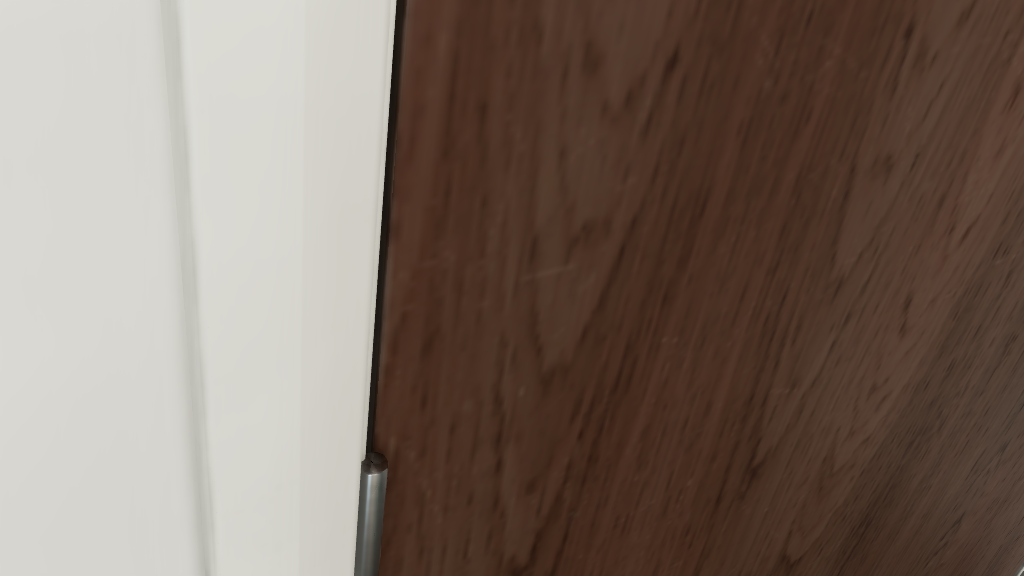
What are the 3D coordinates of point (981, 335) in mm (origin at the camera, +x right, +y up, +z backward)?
(282, -29, -574)

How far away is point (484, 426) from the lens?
35.8 cm

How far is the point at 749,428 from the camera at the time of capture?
1.568 feet

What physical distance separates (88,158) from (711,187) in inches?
8.45

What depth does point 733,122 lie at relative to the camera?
0.334 m

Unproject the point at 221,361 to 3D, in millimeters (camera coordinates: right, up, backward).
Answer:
(-76, -19, -251)

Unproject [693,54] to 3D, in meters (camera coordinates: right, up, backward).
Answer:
(0.058, 0.074, -0.304)

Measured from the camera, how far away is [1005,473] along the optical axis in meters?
0.775

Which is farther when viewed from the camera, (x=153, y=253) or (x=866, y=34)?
(x=866, y=34)

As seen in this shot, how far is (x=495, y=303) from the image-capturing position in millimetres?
321

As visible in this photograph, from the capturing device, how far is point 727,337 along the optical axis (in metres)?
0.416

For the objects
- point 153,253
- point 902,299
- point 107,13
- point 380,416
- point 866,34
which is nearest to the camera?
point 107,13

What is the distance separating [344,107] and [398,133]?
0.032 metres

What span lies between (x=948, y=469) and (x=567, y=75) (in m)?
0.541

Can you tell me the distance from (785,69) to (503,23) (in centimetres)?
12.3

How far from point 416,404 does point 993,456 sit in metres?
0.574

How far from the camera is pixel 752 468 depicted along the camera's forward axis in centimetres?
50.7

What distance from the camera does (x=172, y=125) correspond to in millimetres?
219

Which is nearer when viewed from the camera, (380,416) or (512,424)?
(380,416)

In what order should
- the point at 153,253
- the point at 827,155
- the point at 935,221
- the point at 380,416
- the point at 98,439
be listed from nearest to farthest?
the point at 153,253
the point at 98,439
the point at 380,416
the point at 827,155
the point at 935,221

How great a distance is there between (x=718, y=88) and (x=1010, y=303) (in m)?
0.347

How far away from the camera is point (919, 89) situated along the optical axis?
385 millimetres

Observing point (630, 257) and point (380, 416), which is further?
point (630, 257)
